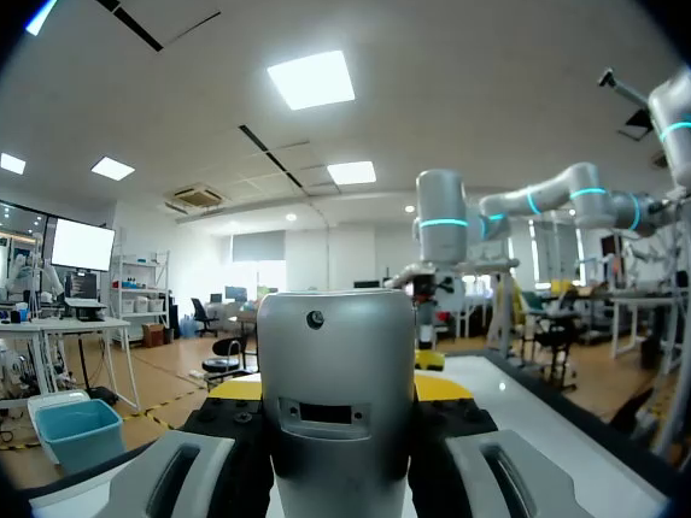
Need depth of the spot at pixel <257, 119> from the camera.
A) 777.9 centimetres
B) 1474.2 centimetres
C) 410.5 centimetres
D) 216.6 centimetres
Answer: D
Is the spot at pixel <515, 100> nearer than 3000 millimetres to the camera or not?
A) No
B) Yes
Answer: B
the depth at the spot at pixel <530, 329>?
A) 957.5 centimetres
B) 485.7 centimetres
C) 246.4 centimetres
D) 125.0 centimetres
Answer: C
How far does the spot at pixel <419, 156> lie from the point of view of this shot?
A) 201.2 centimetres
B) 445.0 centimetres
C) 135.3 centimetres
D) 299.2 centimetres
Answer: D
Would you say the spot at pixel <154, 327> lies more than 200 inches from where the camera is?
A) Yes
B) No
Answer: B
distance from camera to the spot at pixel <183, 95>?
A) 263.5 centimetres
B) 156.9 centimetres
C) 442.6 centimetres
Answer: B
